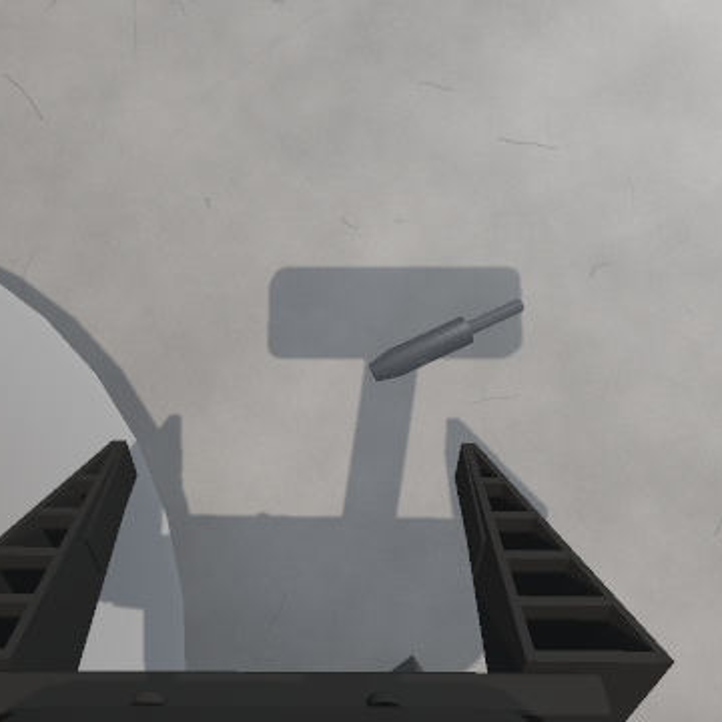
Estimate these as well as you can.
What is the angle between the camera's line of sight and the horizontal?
about 83 deg
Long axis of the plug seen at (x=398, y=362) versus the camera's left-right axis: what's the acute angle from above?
about 25 deg
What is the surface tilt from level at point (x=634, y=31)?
about 0 deg
